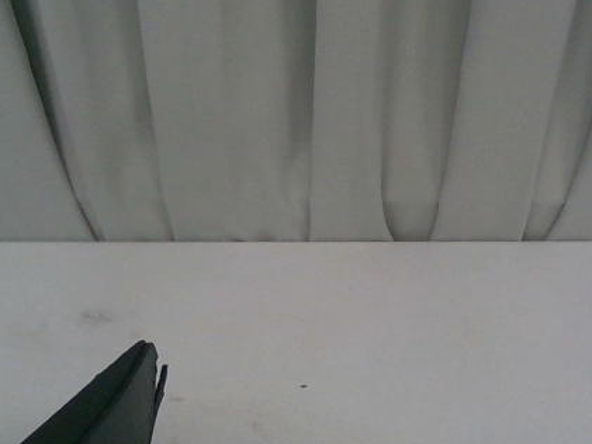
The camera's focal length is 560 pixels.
Estimate depth: the white table located at (385, 311). (in cm) Just the number. Answer: 51.3
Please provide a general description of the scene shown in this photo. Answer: The photo shows a mostly bare, pale surface with a few faint smudges and a small dark speck on it. Grey fabric hangs in vertical folds behind the surface. A dark gripper part extends into view from the lower left.
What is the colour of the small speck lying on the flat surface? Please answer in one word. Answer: Black
what is distance of pixel (66, 215) to the camera
(in cm) Just the number. Answer: 58.8
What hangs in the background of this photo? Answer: A curtain with vertical folds hangs in the background.
How much distance separates the camera from pixel (328, 139) in cm? Just the number. Answer: 51.0
